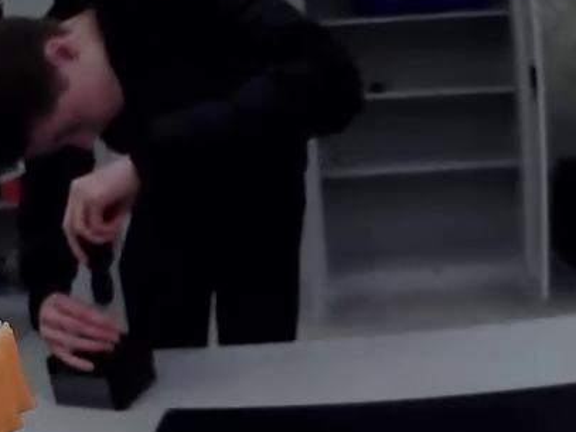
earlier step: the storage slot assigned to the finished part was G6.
**What distance separates the black box at pixel (101,374) from the camera? Report lengths in metres. Return JSON.**
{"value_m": 0.95}

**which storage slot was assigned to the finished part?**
the finished part was assigned to slot G6.

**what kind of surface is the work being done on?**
it's being done on a pale, whitish tabletop.

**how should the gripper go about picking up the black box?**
wait for the hands to clear, then grip its sides

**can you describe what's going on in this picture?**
someone in dark clothes is leaning over a pale table, with one hand on a black box and the other gripping a dark object just above it. behind them is an open cabinet with mostly empty shelves. there's also something orange at the left edge and a dark flat area along the bottom of the view.

